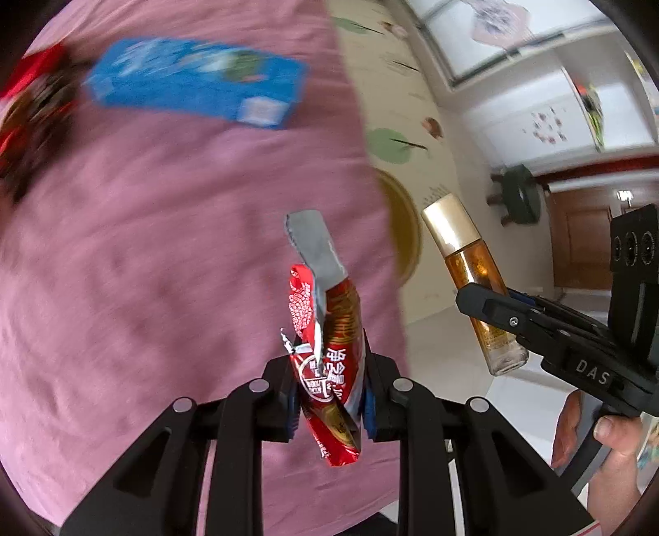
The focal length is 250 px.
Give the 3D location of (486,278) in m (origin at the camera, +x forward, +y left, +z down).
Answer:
(0.134, -0.095, 0.002)

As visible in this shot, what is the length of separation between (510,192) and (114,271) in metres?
1.451

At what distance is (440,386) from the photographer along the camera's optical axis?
1.025 m

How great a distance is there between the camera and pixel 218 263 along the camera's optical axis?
152 mm

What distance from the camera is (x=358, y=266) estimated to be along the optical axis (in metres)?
0.200

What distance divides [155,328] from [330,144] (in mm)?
189

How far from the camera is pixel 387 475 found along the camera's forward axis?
8.00 inches

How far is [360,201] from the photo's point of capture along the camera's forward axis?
0.666 ft

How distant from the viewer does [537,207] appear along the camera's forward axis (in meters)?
1.011

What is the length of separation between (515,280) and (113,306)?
178.9 cm

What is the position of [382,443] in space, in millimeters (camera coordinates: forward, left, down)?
(202, -50, 162)

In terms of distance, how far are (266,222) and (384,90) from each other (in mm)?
1048

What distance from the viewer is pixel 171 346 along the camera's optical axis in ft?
0.446

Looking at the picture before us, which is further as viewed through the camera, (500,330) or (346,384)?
(500,330)

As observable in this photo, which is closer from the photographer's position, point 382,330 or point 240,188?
point 240,188

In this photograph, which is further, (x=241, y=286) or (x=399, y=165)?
(x=399, y=165)

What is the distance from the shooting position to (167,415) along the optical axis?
5.8 cm
